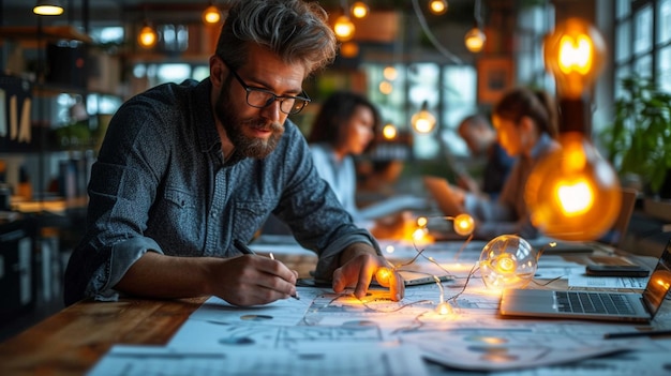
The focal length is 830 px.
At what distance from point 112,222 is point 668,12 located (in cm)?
408

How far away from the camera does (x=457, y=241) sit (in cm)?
345

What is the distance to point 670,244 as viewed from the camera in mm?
2035

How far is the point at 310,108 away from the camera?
8414 mm

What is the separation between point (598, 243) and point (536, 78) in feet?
17.6

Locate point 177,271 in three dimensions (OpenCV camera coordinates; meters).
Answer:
(-0.36, 0.19, 1.88)

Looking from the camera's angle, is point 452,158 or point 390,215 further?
point 452,158

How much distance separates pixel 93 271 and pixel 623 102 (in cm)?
328

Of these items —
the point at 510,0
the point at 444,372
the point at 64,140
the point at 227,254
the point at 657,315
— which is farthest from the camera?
the point at 510,0

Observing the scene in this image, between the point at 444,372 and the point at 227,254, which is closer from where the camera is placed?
the point at 444,372

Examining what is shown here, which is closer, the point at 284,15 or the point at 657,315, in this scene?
the point at 657,315

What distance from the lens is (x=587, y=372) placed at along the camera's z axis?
4.37ft

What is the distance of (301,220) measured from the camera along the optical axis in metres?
2.70

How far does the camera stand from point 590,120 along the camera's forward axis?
75.7 inches

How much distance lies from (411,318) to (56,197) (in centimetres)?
527

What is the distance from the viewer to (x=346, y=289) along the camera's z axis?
7.04 ft

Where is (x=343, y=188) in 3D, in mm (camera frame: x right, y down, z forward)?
(51, 0, 5238)

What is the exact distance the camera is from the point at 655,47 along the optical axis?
17.0 ft

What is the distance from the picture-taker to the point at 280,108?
2.28 meters

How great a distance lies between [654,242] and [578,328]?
1750mm

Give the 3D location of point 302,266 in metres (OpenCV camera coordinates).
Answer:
(-0.11, 0.25, 2.67)

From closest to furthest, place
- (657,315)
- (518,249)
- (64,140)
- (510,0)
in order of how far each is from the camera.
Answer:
(657,315), (518,249), (64,140), (510,0)

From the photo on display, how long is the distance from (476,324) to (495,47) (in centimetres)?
734
